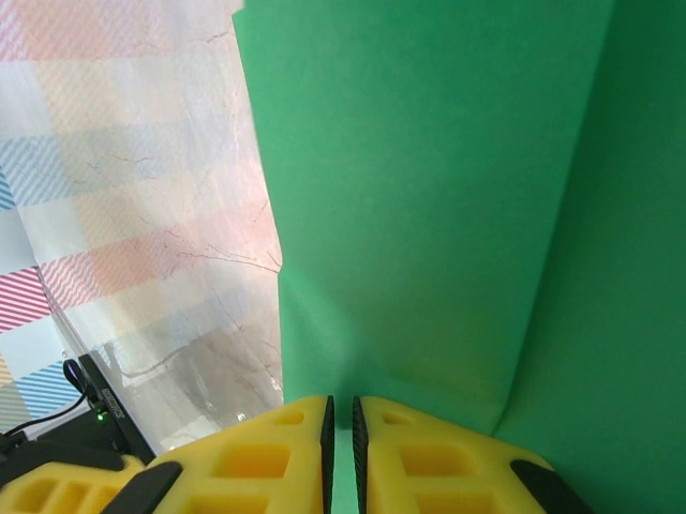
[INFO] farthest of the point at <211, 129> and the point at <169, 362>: the point at <169, 362>
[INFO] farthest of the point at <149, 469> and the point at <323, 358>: the point at <323, 358>
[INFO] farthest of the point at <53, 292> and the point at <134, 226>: the point at <53, 292>
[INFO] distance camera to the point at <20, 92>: 26.1 centimeters
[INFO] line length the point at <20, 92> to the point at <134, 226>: 16.6 centimeters
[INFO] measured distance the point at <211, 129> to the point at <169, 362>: 14.5 centimeters
